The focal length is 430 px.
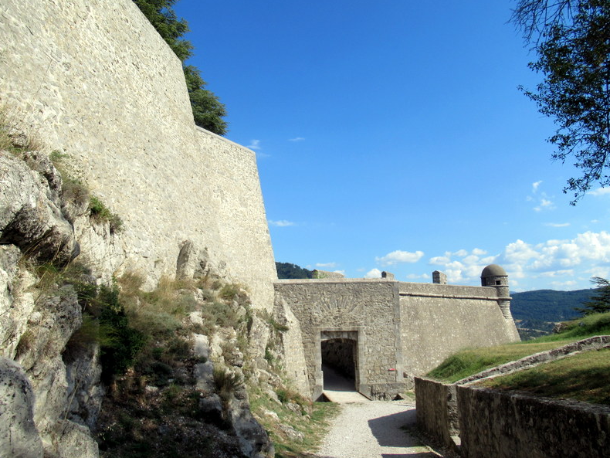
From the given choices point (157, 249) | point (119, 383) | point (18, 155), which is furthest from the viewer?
point (157, 249)

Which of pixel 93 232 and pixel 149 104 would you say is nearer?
pixel 93 232

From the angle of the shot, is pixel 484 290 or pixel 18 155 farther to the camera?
pixel 484 290

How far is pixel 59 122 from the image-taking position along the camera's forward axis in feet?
28.4

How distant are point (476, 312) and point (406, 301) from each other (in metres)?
5.97

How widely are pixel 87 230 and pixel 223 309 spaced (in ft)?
13.9

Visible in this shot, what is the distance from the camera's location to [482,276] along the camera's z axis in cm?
2783

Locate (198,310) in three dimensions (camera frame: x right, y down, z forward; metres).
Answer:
(-2.57, 1.96, 10.50)

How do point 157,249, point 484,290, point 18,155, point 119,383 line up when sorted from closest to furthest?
point 18,155, point 119,383, point 157,249, point 484,290

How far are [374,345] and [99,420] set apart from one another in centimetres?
1498

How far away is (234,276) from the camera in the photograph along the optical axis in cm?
1581

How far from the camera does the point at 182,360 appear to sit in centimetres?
808

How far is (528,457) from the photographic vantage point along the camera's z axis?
5659mm

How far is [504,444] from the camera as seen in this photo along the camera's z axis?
6417mm

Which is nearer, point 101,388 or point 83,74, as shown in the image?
point 101,388

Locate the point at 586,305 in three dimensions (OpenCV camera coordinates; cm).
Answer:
(1395, 379, 2153)

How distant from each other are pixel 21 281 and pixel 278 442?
6.75 metres

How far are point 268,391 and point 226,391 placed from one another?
4.46 metres

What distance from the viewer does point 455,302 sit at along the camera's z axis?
24394 mm

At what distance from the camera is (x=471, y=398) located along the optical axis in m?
8.00

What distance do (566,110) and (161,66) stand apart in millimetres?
11872

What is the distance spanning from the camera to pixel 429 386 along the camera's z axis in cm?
1141

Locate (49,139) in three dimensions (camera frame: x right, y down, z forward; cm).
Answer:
(-483, -170, 823)
